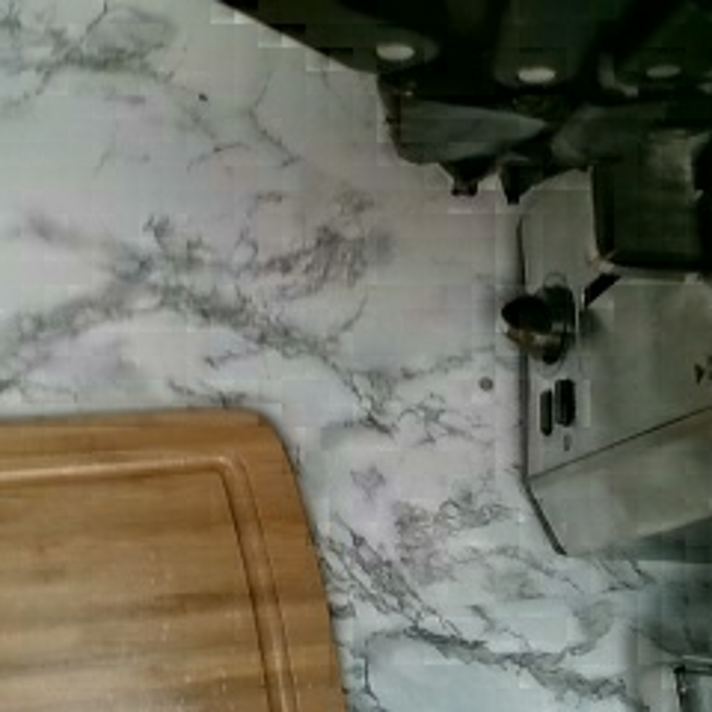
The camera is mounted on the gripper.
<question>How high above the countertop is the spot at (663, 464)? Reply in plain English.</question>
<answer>It's 11.3 cm up.</answer>
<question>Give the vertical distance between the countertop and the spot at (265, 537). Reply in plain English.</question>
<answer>It's 1.9 cm up.</answer>
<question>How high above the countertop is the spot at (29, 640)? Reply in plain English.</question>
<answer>It's 1.9 cm up.</answer>
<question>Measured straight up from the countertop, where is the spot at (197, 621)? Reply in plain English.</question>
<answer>Its height is 1.9 cm.</answer>
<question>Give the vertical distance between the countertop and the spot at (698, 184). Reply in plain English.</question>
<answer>It's 15.3 cm up.</answer>
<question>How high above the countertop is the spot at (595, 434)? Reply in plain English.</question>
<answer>It's 8.2 cm up.</answer>
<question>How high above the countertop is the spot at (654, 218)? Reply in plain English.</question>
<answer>Its height is 15.4 cm.</answer>
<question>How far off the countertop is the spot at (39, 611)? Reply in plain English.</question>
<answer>Its height is 1.9 cm.</answer>
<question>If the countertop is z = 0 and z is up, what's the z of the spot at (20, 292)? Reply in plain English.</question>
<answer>Its height is 0.0 cm.</answer>
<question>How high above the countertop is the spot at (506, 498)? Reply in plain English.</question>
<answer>Its height is 0.0 cm.</answer>
